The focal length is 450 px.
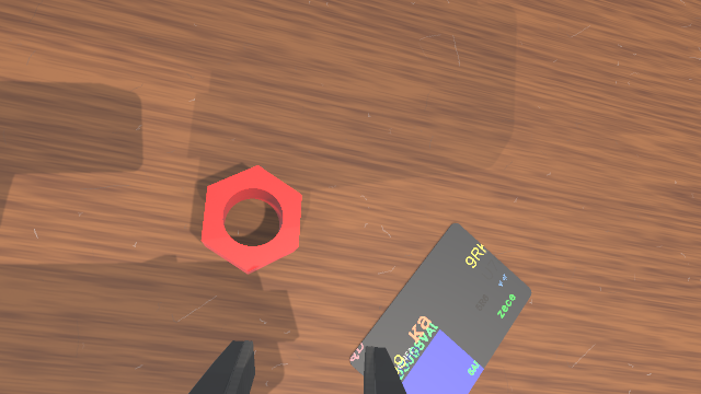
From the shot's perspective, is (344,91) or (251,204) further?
(344,91)

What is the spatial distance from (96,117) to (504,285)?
206 mm

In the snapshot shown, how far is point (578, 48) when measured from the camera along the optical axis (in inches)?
10.62

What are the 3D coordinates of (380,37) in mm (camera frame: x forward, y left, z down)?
(240, -16, -86)

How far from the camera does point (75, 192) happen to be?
188mm

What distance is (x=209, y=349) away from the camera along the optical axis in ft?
0.613

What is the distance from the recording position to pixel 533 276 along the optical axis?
9.01 inches

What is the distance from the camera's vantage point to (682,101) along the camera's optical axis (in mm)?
280

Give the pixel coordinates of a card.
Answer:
[448,316]

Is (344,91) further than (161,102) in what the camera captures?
Yes

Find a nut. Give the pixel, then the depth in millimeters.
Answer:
(251, 189), 188 millimeters

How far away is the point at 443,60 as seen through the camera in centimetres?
24.5

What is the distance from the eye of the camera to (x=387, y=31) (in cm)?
24.1

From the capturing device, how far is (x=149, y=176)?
0.645ft

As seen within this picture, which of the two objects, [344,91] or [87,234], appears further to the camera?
[344,91]

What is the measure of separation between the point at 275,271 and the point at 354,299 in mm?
38

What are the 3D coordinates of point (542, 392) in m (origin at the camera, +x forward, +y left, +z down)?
(0.216, -0.093, 0.095)

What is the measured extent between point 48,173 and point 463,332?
197 millimetres

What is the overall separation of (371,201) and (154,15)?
0.449 feet
